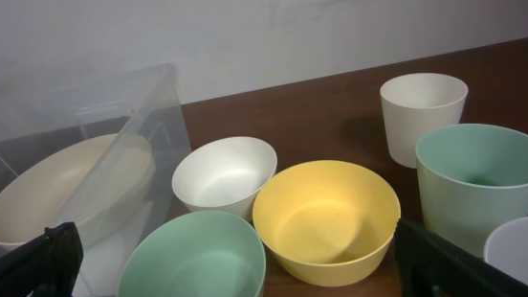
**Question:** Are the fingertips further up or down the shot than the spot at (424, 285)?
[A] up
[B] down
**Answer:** A

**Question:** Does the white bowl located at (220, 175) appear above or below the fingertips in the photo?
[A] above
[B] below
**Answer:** A

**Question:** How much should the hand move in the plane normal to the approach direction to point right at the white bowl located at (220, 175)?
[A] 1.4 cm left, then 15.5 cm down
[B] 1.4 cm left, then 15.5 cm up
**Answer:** A

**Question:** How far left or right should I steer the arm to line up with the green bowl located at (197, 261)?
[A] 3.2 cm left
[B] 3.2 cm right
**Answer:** A

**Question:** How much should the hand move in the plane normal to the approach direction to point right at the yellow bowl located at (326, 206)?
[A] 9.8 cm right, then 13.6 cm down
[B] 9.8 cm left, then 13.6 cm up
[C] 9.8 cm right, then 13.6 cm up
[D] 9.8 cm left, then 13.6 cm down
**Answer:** A

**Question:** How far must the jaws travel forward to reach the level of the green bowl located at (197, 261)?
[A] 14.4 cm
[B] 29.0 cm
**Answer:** A

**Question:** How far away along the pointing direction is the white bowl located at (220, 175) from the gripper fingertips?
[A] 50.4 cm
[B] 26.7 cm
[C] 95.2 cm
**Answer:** B

